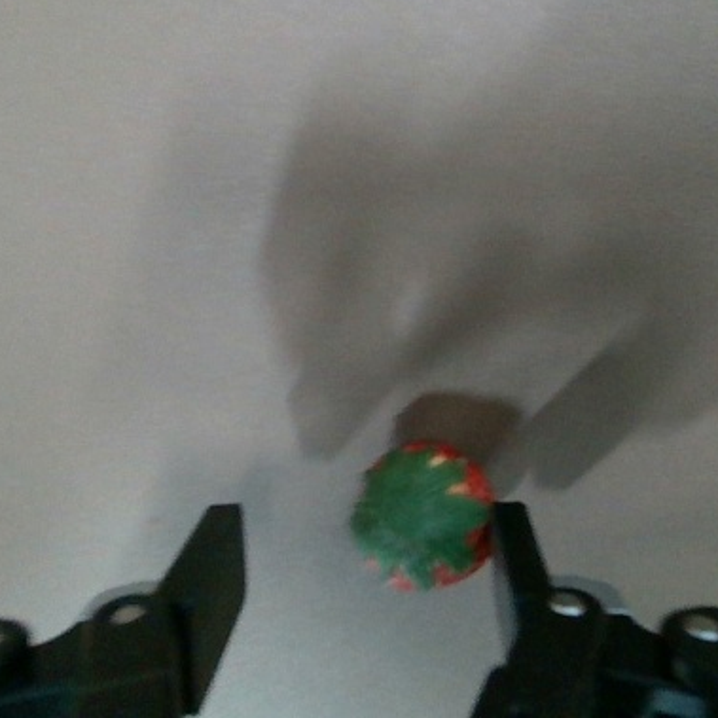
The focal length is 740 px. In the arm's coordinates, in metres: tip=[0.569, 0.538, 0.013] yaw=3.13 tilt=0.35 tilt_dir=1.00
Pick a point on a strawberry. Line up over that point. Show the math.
Strawberry: at (421, 518)
Where the gripper would land: (367, 533)
Gap right in the image ≈ 0.014 m
Gap up in the image ≈ 0.016 m
Image right, in the arm's axes = (cos(yaw), sin(yaw)) = (cos(3.13), sin(3.13)) = (-1.000, 0.012)
Image up, in the arm's axes = (-sin(yaw), cos(yaw)) = (-0.012, -1.000)
Move = gap right × image right + gap up × image up = 0.014 × (-1.000, 0.012) + 0.016 × (-0.012, -1.000) = (-0.014, -0.016) m
Target = tip + move = (0.569, 0.538) + (-0.014, -0.016) = (0.555, 0.522) m
Length of the move = √((-0.014)² + (-0.016)²) = 0.021 m
Lined up already (within 0.02 m)? 0.021 ≥ 0.02, so no
